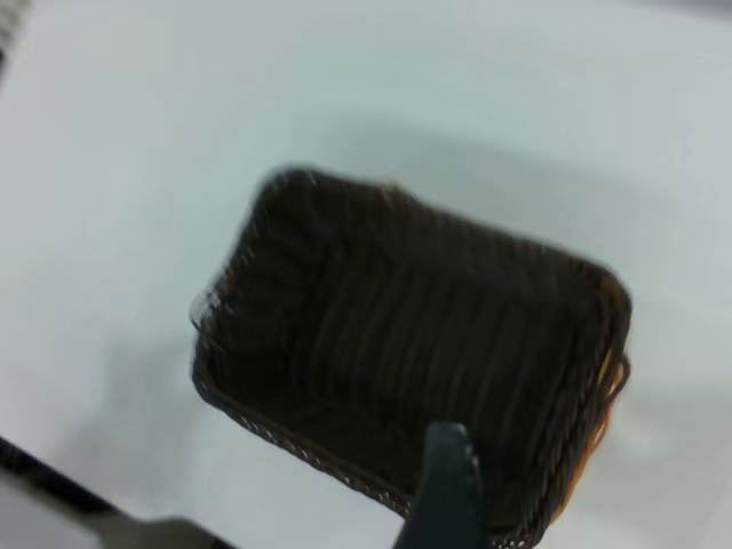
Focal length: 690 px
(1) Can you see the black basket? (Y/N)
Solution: Y.
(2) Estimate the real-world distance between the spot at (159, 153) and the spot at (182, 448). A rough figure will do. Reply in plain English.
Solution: From the spot at (159, 153) to the spot at (182, 448) it is 31 cm.
